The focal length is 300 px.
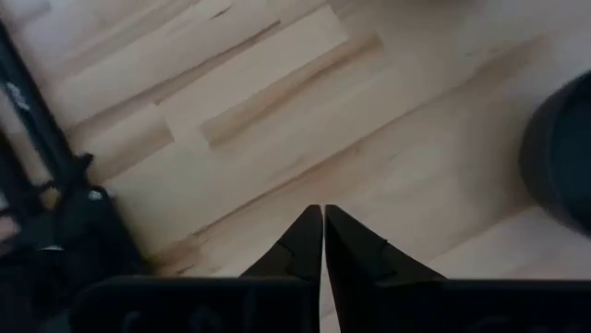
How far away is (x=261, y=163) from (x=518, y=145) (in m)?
0.260

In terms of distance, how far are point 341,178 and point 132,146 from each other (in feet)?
0.711

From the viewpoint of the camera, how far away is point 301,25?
30.4cm

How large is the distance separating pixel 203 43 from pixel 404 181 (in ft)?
0.819

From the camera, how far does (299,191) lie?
30.4 cm

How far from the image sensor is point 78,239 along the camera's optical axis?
0.272 meters

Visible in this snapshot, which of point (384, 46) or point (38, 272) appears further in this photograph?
point (384, 46)

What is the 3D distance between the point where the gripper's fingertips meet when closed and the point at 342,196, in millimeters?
197

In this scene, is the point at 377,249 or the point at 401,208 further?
the point at 401,208

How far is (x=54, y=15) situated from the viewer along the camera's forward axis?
0.309m

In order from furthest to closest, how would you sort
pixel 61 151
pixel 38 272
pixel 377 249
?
pixel 61 151
pixel 38 272
pixel 377 249

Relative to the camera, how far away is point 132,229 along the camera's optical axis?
306 mm

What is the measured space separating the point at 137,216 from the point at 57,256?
7.1cm

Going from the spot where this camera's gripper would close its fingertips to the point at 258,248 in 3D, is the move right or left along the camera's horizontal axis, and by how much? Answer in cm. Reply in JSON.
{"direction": "left", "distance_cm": 5.0}

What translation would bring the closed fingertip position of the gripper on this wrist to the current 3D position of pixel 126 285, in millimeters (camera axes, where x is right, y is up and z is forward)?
(-30, 5, -74)

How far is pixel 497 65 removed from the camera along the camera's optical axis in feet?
0.983

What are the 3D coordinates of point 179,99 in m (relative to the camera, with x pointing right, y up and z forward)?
(-0.121, 0.072, 0.306)

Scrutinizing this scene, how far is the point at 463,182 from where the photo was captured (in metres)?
0.300

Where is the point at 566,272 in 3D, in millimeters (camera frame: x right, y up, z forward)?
(270, -103, 297)

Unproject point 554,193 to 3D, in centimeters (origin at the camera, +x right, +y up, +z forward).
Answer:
(19.4, -1.8, 22.3)

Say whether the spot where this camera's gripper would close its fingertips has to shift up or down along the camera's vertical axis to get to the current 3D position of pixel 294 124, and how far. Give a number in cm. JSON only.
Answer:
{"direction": "up", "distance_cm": 6.5}

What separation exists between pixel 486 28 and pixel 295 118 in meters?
0.215

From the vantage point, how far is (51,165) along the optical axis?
29.5 centimetres

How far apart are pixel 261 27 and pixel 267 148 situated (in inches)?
4.89

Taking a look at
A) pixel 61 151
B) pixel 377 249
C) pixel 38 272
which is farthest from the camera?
pixel 61 151

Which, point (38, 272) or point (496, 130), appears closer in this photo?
point (38, 272)

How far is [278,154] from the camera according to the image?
30.4 centimetres
